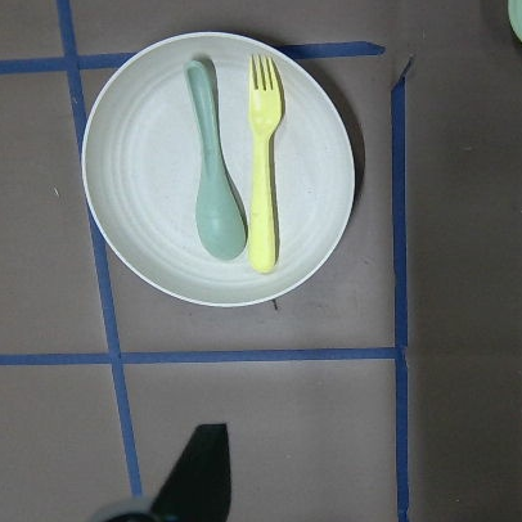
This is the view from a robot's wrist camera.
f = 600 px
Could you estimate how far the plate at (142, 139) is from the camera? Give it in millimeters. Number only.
455
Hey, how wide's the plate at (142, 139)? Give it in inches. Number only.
7.9
